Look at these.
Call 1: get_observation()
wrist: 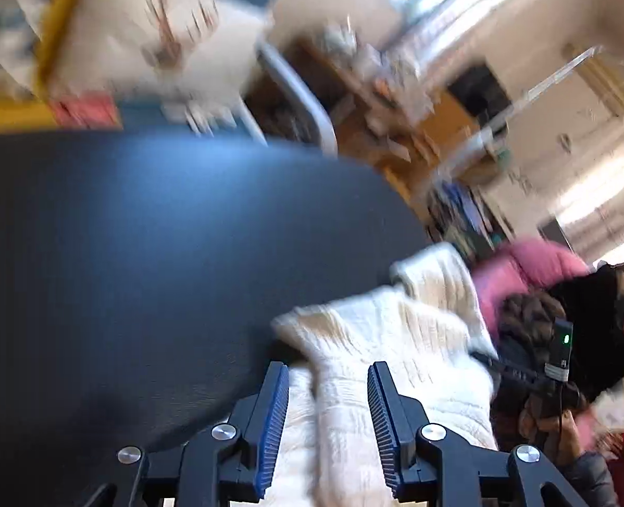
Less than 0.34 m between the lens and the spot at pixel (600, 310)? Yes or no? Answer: no
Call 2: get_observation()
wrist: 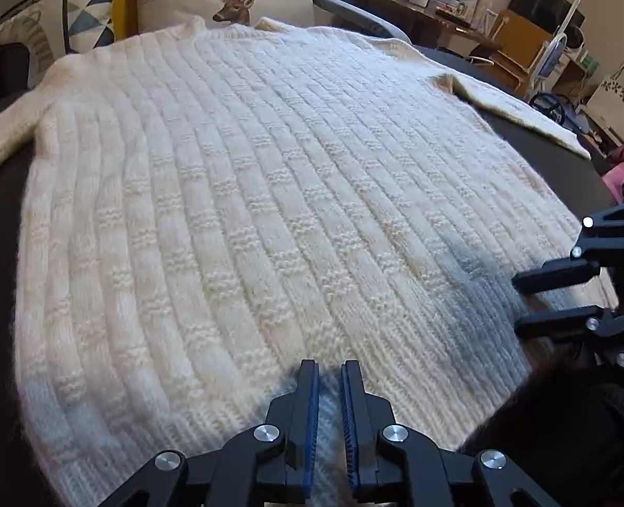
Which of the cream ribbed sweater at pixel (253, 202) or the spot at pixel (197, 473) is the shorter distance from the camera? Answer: I'd say the spot at pixel (197, 473).
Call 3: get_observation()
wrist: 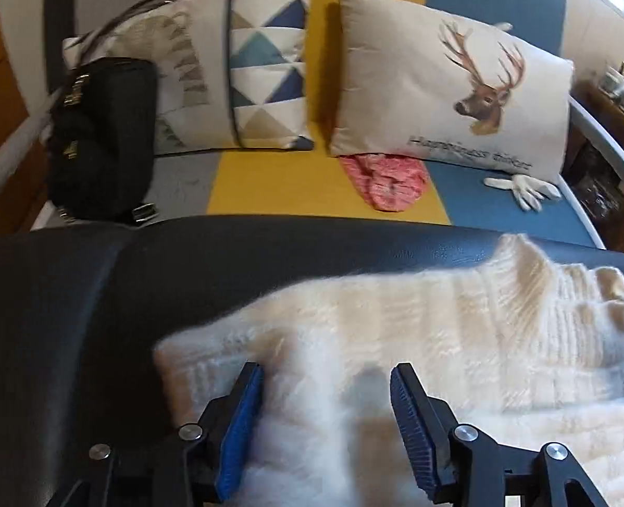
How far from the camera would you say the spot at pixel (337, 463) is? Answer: It's about 0.094 m away.
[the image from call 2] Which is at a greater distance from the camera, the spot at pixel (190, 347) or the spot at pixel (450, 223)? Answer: The spot at pixel (450, 223) is more distant.
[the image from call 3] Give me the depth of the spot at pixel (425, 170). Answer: About 0.532 m.
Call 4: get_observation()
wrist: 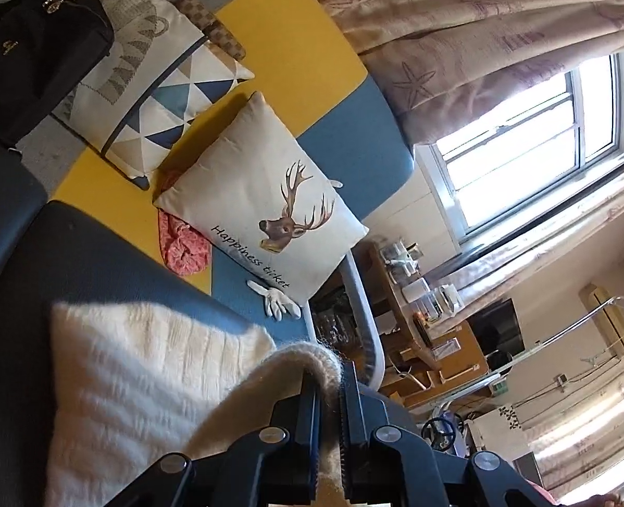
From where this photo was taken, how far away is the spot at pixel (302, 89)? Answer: About 0.688 m.
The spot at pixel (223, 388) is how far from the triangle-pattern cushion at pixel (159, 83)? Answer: About 0.509 m apart.
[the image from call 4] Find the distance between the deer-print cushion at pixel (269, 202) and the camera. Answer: Somewhere near 0.686 m.
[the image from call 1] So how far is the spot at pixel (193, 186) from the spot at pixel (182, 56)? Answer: 0.463 m
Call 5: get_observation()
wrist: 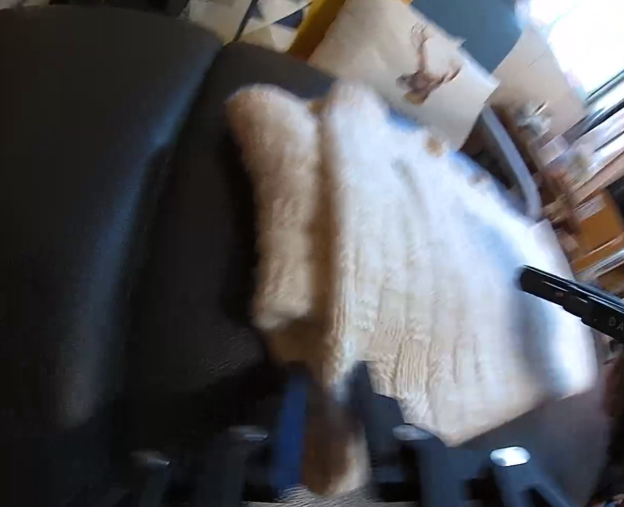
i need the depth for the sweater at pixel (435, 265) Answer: Close to 0.186 m.
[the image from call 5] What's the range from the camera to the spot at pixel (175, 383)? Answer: Roughly 0.125 m.
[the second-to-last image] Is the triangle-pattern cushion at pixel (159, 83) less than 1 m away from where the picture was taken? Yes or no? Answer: yes
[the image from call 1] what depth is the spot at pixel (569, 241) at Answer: Approximately 2.165 m.
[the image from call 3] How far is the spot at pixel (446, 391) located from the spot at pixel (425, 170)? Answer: I'd say 0.483 m.
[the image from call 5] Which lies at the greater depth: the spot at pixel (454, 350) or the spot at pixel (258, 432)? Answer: My answer is the spot at pixel (454, 350).
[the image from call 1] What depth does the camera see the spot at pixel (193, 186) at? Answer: Maybe 0.337 m.
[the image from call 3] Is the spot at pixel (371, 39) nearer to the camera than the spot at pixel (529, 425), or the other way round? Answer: Looks like the spot at pixel (529, 425).
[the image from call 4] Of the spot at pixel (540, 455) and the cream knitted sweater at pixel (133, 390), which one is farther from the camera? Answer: The spot at pixel (540, 455) is deeper.
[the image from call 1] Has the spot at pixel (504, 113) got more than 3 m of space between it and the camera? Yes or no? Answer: no
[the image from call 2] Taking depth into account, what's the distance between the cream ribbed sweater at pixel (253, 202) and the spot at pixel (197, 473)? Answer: Approximately 0.130 m.
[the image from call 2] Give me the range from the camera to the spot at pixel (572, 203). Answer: That's 0.288 m.
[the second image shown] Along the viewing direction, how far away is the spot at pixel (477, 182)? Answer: It's 0.231 m away.
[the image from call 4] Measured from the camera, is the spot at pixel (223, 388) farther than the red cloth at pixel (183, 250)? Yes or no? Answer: no
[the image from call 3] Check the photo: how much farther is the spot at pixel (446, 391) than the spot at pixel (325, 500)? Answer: About 0.035 m.
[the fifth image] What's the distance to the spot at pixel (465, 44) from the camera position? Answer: The depth is 0.698 m.
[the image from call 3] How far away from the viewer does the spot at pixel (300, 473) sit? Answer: About 0.088 m from the camera.
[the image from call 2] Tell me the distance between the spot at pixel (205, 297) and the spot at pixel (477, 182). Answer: About 0.218 m.
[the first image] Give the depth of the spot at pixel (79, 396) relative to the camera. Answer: I'd estimate 0.159 m.
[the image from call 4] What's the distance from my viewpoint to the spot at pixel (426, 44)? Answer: It's 0.717 m away.
